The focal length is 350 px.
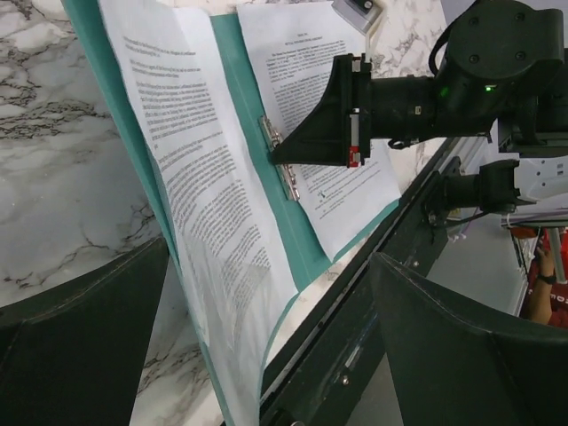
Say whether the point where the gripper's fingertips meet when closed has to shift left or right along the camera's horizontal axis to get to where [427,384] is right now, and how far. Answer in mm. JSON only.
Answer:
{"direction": "right", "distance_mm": 44}

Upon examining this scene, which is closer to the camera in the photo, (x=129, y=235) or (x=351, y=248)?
(x=129, y=235)

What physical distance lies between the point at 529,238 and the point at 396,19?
806 millimetres

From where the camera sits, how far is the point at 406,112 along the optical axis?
1.003 ft

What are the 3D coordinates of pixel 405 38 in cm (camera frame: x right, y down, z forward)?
(20.8, -31.3, 60.3)

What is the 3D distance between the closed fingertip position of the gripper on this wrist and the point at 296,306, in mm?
268

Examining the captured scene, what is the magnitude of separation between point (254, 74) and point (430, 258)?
1.508 feet

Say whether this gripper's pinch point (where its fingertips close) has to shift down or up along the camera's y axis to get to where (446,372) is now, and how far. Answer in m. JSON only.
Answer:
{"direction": "down", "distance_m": 0.018}

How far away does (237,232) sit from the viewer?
32.3 cm

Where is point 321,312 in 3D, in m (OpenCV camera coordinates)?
(0.044, 0.119, 0.435)

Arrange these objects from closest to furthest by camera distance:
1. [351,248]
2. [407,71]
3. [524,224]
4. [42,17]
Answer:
[42,17]
[351,248]
[407,71]
[524,224]

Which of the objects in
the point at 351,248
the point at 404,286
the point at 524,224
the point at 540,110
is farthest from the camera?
the point at 524,224

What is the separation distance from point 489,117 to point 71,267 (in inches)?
13.67

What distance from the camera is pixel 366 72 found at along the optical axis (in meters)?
0.29

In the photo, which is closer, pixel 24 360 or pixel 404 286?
pixel 24 360

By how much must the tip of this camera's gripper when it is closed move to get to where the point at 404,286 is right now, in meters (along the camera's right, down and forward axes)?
(0.043, 0.003, -0.040)

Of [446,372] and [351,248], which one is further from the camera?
[351,248]

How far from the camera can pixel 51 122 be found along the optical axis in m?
0.24

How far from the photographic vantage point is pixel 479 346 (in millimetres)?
67

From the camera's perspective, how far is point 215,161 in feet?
1.01

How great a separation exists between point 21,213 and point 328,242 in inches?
12.21

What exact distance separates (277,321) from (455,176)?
0.52 m

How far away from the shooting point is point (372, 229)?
0.51m

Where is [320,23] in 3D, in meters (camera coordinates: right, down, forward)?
(0.044, -0.249, 0.444)

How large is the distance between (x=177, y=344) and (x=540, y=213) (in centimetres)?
91.0

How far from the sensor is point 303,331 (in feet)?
1.35

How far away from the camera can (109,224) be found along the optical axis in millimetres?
267
